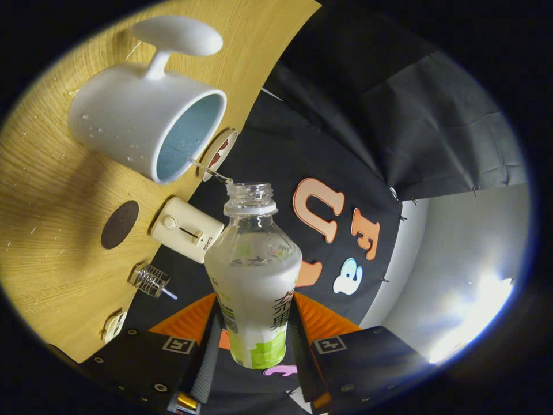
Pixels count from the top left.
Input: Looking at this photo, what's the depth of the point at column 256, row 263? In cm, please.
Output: Around 8.8cm.
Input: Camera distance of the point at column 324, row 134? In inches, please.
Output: Somewhere near 42.2in.
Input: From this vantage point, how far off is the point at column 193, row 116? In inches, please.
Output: The camera is 3.8in from the point at column 193, row 116.
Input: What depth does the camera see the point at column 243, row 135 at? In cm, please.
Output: It's roughly 82.1cm from the lens.
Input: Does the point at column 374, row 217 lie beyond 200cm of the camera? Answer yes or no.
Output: No.
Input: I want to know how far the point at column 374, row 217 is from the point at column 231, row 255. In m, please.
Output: Approximately 1.258m.
